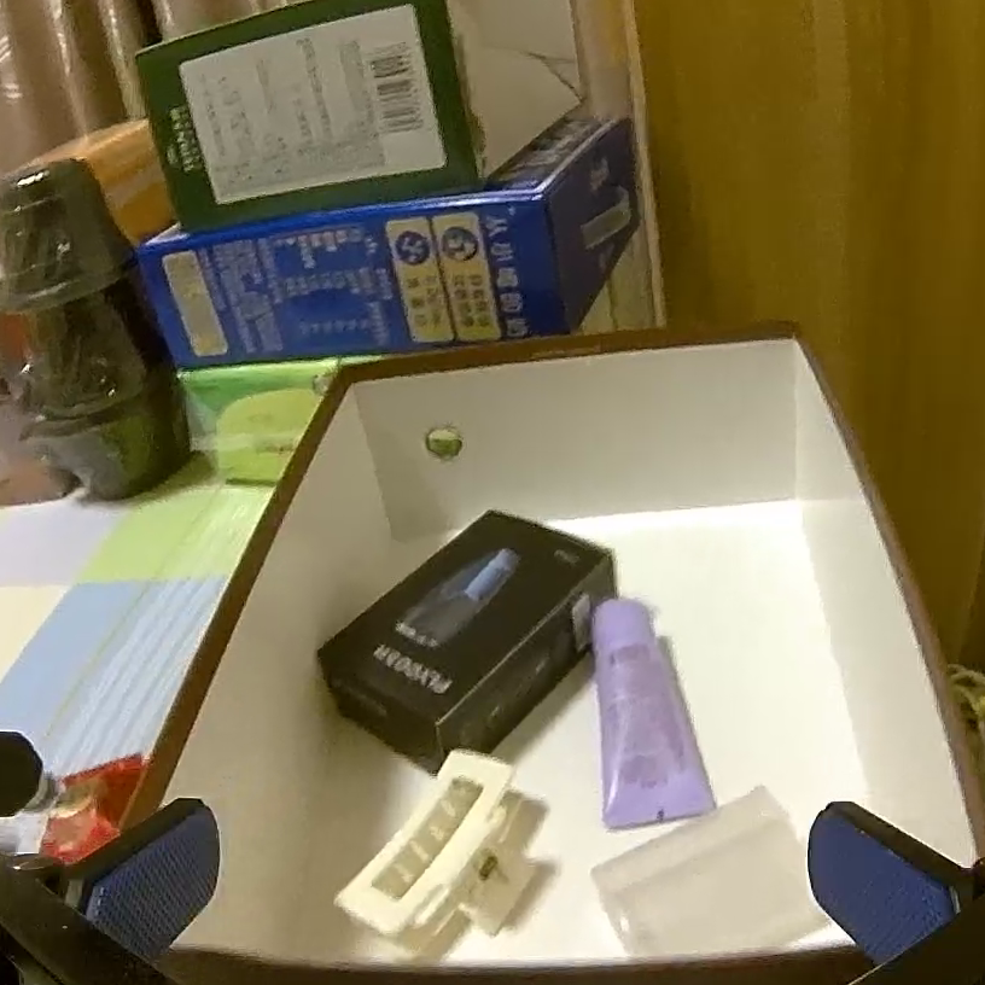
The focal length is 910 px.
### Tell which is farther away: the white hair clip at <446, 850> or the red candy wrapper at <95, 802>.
It's the red candy wrapper.

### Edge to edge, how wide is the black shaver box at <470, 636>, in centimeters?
The black shaver box at <470, 636>: about 9.1 centimeters.

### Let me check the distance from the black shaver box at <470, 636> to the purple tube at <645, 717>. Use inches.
~3.3 inches

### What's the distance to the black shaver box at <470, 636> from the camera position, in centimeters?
Roughly 40.2 centimeters.

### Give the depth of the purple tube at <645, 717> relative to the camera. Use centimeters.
38.6 centimeters from the camera.

